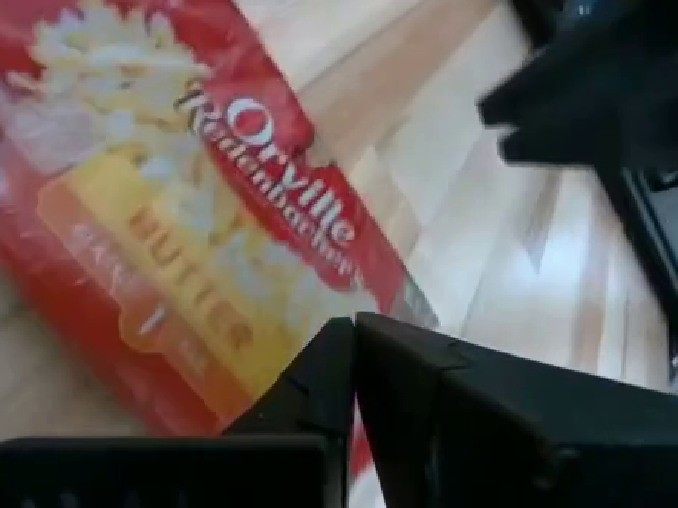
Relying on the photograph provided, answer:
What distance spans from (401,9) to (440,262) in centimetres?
13.3

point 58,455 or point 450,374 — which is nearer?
point 58,455

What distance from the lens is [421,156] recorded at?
9.29 inches

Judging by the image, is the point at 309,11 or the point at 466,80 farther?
the point at 466,80

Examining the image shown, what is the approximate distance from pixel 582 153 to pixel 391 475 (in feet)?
0.466

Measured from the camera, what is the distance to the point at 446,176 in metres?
0.249

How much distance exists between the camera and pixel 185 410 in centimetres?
11.3

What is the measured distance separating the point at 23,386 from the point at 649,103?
19.7 cm

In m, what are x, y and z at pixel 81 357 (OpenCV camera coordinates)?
(-0.056, 0.022, 0.104)

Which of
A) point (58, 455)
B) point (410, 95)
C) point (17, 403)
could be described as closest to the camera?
point (58, 455)

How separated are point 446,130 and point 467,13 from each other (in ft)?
0.398

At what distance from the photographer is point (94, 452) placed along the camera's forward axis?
0.034m

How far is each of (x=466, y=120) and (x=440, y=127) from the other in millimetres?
36

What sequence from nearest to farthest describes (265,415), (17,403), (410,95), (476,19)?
(265,415)
(17,403)
(410,95)
(476,19)

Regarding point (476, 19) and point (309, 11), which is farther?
point (476, 19)

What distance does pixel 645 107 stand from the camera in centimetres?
17.0

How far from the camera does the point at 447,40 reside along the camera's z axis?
29.4 cm

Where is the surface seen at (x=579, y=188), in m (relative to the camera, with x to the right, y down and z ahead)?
(0.203, -0.055, 0.434)

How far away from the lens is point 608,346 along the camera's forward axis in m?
0.382

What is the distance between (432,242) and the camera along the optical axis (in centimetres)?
22.4

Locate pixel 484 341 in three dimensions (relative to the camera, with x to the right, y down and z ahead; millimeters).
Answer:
(68, 41, 238)

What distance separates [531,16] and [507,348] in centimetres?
30.1

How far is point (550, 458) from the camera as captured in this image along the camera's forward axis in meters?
0.037
